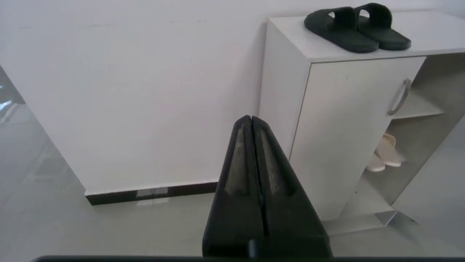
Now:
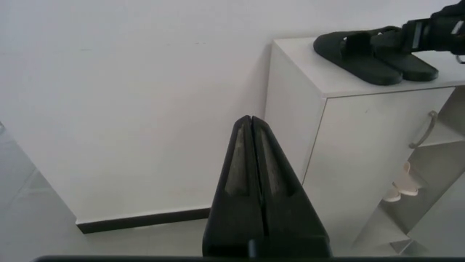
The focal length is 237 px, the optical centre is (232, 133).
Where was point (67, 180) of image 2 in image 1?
[78, 151]
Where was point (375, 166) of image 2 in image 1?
[358, 132]
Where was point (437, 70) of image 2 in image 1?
[409, 40]
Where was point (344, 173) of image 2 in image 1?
[330, 138]
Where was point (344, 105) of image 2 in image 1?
[327, 70]
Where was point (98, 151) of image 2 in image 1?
[107, 123]
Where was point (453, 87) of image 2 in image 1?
[425, 56]
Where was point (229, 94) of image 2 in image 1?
[228, 70]
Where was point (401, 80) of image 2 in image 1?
[377, 49]
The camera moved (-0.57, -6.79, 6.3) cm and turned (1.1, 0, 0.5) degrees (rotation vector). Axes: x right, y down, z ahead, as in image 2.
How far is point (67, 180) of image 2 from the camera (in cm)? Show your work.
In image 1: (78, 151)
Lens distortion: small
Corrected for the turn = (78, 151) rotated by (-1.1, 0, -0.5) degrees = (78, 157)
Disparity in y = 157 − 180 = -23 px
Pixels from centre = 157 − 133 = 24 px
Depth = (focal length × move down − pixels from centre × move ahead) ÷ disparity = (237 × (-6.79) − 24 × 6.3) ÷ (-23) = (-1609.23 − 151.2) ÷ (-23) = -1760.43 ÷ (-23) = 76.5 cm
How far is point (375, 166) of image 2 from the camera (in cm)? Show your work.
In image 1: (358, 132)
Lens distortion: small
Corrected for the turn = (358, 132) rotated by (-1.1, 0, -0.5) degrees = (358, 135)
Disparity in y = 135 − 166 = -31 px
Pixels from centre = 135 − 133 = 2 px
Depth = (focal length × move down − pixels from centre × move ahead) ÷ disparity = (237 × (-6.79) − 2 × 6.3) ÷ (-31) = (-1609.23 − 12.6) ÷ (-31) = -1621.83 ÷ (-31) = 52.3 cm
